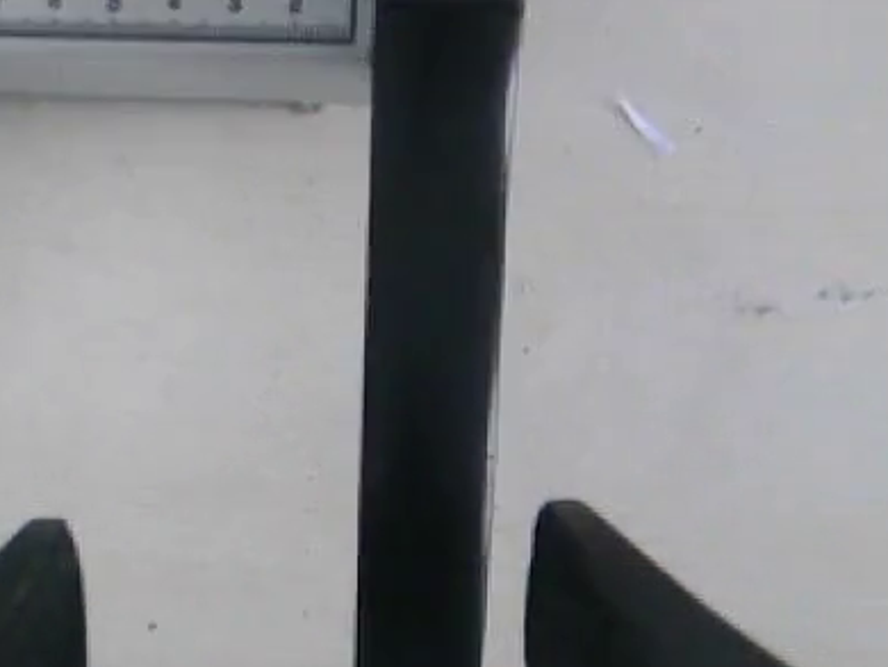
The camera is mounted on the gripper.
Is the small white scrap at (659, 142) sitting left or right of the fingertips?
Looks like right.
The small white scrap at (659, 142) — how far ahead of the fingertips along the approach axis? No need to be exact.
Close to 0.11 metres.
